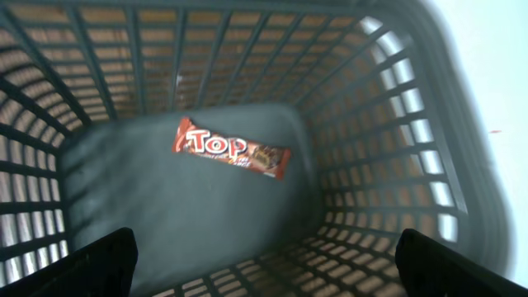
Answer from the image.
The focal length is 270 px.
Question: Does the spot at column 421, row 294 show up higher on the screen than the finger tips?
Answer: no

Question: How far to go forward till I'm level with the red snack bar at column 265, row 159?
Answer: 300 millimetres

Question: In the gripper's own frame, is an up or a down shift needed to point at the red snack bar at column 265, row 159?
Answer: down

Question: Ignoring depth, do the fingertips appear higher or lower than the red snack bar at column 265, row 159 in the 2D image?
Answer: lower

